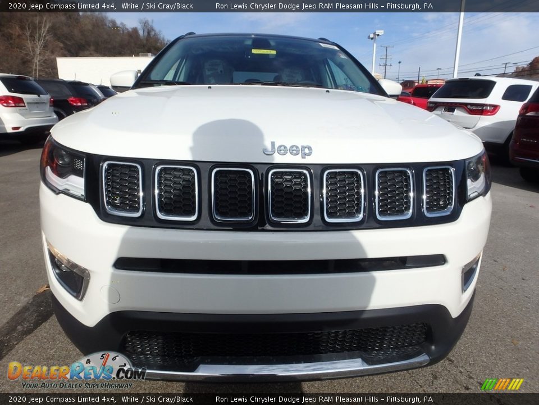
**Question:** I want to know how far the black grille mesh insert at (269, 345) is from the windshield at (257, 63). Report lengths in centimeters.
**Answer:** 194.0cm

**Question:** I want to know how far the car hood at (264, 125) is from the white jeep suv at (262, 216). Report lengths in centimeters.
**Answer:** 36.3cm

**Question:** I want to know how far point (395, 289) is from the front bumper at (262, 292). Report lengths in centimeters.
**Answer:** 49.9cm

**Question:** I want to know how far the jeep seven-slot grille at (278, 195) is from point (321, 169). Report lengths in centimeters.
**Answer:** 18.3cm

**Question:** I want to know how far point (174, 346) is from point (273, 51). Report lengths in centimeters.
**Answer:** 213.1cm

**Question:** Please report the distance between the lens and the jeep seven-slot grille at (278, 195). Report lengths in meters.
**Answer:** 1.823m

